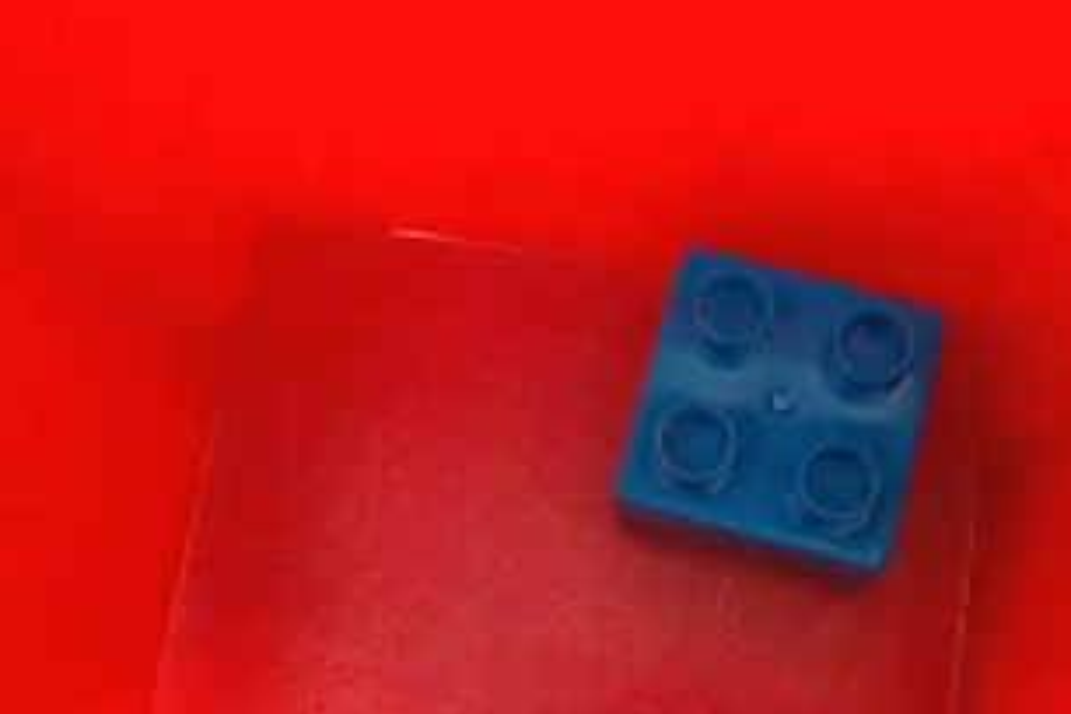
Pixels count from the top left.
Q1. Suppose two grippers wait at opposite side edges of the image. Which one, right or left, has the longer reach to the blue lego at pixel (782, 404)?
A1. Left

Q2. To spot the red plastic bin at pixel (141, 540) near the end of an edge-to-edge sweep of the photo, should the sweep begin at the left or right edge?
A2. Right

